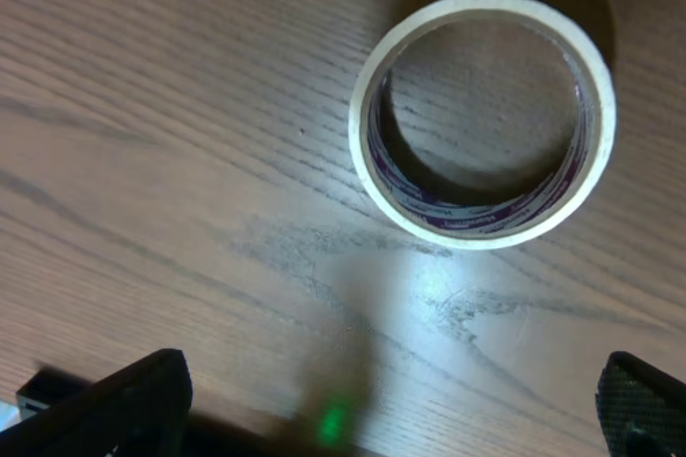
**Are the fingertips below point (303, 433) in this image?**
No.

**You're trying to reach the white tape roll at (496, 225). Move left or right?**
Right.

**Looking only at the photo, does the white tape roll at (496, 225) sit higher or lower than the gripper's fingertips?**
Higher.

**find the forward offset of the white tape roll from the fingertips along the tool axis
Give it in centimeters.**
8.3 cm.

